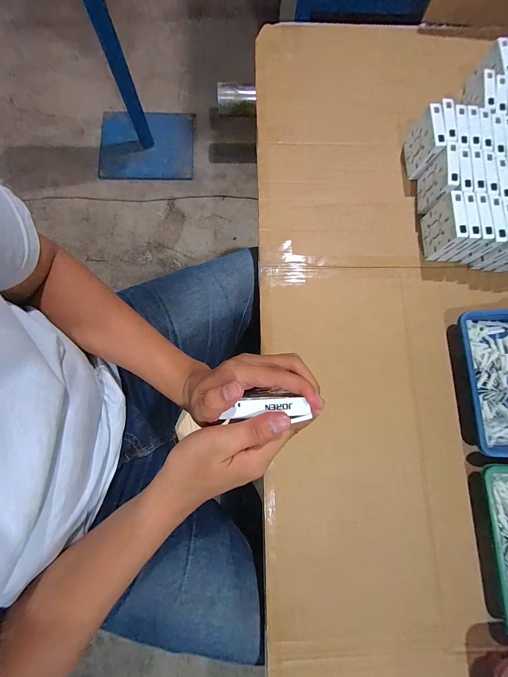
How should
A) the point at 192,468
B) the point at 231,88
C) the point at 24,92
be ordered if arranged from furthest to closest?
the point at 24,92, the point at 231,88, the point at 192,468

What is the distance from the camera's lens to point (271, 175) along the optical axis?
568 millimetres

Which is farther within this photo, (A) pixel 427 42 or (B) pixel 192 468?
(A) pixel 427 42

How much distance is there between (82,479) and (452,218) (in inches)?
25.48

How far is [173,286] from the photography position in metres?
0.502

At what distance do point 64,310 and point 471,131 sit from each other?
0.705m

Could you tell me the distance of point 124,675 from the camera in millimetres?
1016

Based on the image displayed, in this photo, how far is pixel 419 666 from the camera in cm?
41.8

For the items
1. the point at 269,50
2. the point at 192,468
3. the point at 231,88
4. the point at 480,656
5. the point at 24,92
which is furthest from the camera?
the point at 24,92

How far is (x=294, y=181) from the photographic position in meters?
0.569

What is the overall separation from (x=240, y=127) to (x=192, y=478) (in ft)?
5.392

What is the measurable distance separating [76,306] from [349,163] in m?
0.573

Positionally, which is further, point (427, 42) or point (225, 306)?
point (427, 42)

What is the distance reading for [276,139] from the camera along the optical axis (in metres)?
0.581

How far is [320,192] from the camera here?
0.569 meters

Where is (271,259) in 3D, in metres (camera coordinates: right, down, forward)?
(0.034, -0.149, 0.535)

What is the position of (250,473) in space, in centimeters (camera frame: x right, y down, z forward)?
(-0.3, 11.7, 24.7)

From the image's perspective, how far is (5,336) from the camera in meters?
0.221

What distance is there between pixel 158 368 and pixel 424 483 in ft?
1.560

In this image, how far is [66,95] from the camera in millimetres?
1477

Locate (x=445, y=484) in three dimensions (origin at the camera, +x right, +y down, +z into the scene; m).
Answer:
(0.319, 0.244, 0.474)

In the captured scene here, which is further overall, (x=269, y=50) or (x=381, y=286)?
(x=269, y=50)

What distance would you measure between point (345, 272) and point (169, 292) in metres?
0.325
